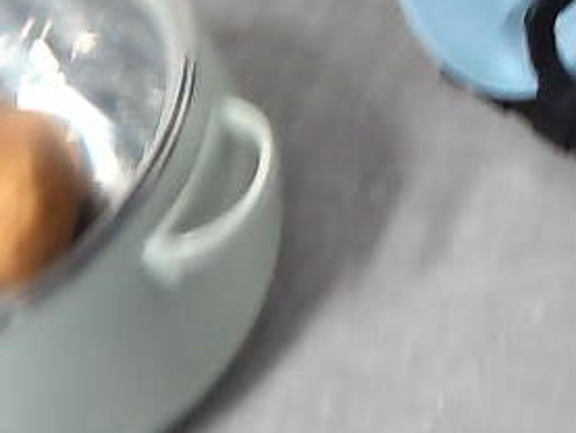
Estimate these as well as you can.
Give the depth of the spot at pixel (275,123) relative to the camera. Use millimetres.
=> 544
The spot at pixel (331,271) — depth (millimetres)?
=> 475
Length of the straight line joining the spot at pixel (275,123) and the spot at pixel (213,53) (millimetres)?
=> 134
